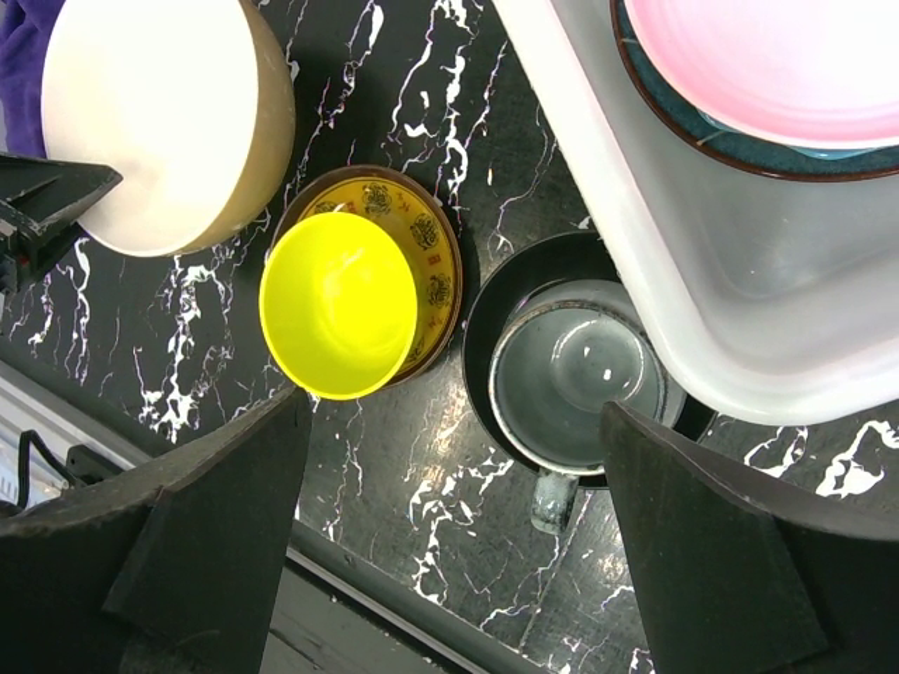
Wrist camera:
Horizontally, the round yellow patterned plate @ (375, 193) is offset from the gripper to the left.
Moving straight along its axis, the tool tip reaches the level of the glossy black round saucer @ (576, 256) after 6.2 inches.
Looking down the gripper's axis, the fingertips are behind the round yellow patterned plate @ (375, 193) by 9.1 inches.
Counting only the direction the gripper points, the small yellow plastic-looking bowl @ (339, 302) is ahead of the jaw tips by 7.2 inches.
Measured sideways from the fingers, the position of the glossy black round saucer @ (576, 256) is 2.8 inches right.
Relative to my fingers, the small yellow plastic-looking bowl @ (339, 302) is on my left.
